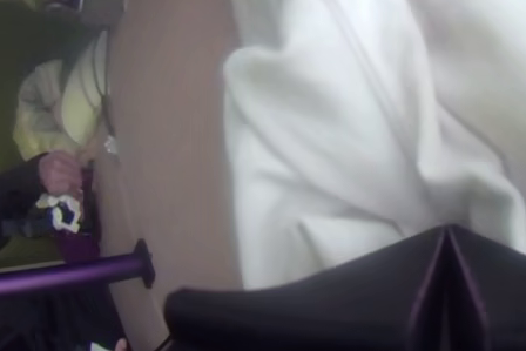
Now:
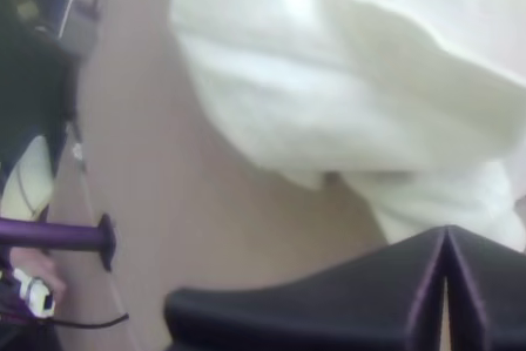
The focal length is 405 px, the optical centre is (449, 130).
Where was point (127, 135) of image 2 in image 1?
[152, 172]
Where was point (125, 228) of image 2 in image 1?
[162, 268]
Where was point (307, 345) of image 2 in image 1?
on the gripper
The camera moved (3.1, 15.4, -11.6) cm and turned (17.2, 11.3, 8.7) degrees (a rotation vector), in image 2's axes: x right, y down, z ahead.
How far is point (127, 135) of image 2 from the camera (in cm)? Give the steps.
Match in image 1: (152, 172)
Lens distortion: too large to triangulate
Depth by eye: about 32.4 cm
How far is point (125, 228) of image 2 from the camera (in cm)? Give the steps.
Match in image 1: (162, 268)
Lens distortion: too large to triangulate
Depth by eye: about 30.2 cm
